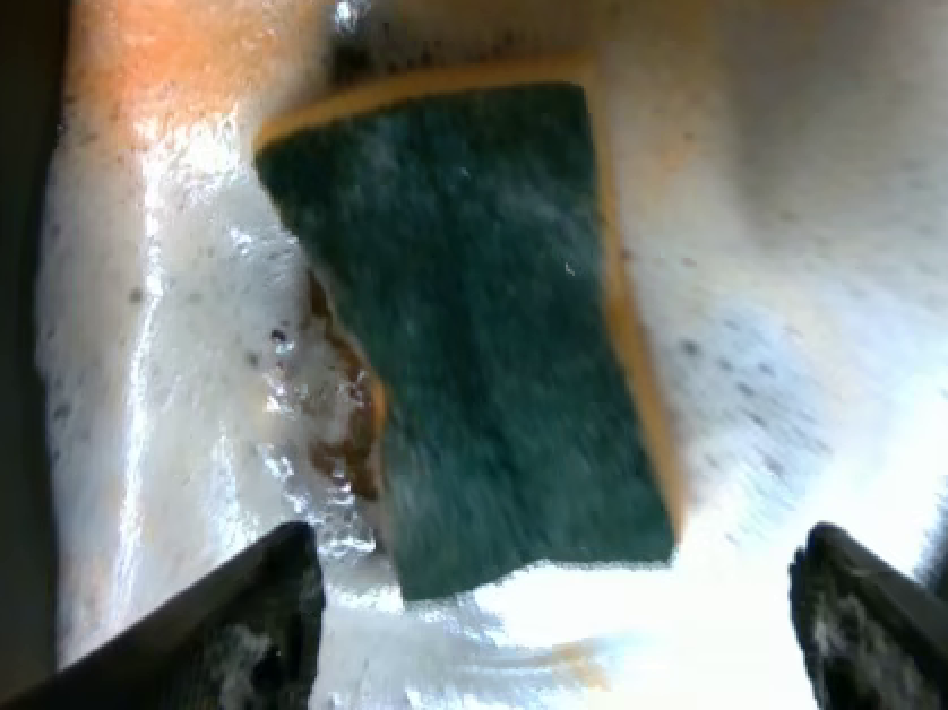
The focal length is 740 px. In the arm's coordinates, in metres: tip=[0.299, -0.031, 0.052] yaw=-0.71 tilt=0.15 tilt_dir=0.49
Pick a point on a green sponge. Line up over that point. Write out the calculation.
Green sponge: at (474, 338)
Spot straight below the gripper: (543, 452)
Offset right in the picture ~ -0.011 m
Offset up in the picture ~ 0.021 m
Picture right, in the arm's axes = (cos(yaw), sin(yaw)) = (cos(-0.71), sin(-0.71)) = (0.758, -0.652)
Picture up, in the arm's axes = (-sin(yaw), cos(yaw)) = (0.652, 0.758)
Move = offset right * picture right + offset up * picture up = -0.011 * (0.758, -0.652) + 0.021 * (0.652, 0.758) = (0.005, 0.023) m
Goal = tip + move = (0.299, -0.031) + (0.005, 0.023) = (0.304, -0.008) m
Distance to move = sqrt(0.005**2 + 0.023**2) = 0.024 m
Already lined up (within 0.02 m)? 0.024 >= 0.02, so no
